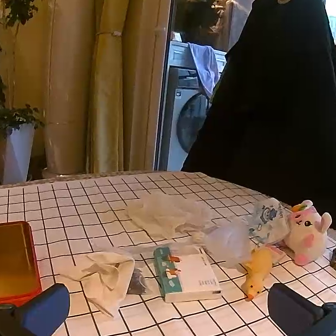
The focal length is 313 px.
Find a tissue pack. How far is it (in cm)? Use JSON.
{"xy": [186, 273], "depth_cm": 47.1}
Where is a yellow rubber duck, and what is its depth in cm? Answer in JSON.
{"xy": [257, 272], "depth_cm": 49.2}
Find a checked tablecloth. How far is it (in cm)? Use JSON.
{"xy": [97, 200], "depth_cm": 72.0}
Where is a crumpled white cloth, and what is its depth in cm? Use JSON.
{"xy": [106, 273], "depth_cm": 44.5}
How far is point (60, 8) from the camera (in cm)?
150.1
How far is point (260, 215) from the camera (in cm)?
64.8
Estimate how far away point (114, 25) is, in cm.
156.5
